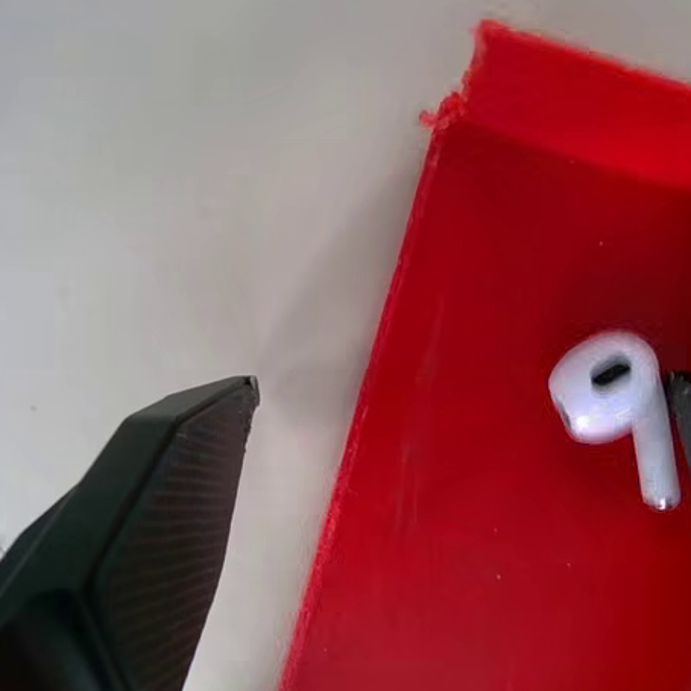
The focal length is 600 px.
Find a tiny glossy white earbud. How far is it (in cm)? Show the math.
Pixel: (603, 386)
Edge pixels: (571, 435), (667, 414)
Apparent span = √((667 − 571)² + (435 − 414)²) = 98 px
Physical span ≈ 1.6 cm
Distance = focal length × physical span ÷ apparent span = 600 × 1.6 ÷ 98 = 9.8 cm
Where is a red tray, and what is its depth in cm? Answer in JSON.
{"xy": [495, 571], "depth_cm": 10.4}
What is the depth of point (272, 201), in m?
0.106
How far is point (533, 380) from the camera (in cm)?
10.3
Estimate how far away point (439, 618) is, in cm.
10.5
